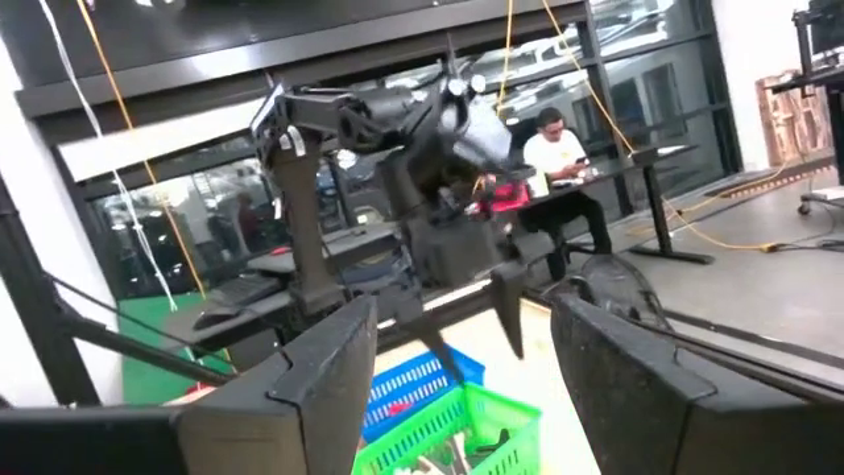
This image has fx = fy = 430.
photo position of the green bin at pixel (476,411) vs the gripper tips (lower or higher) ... Lower
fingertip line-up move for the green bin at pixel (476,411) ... Right 3.6 centimetres, then down 25.9 centimetres
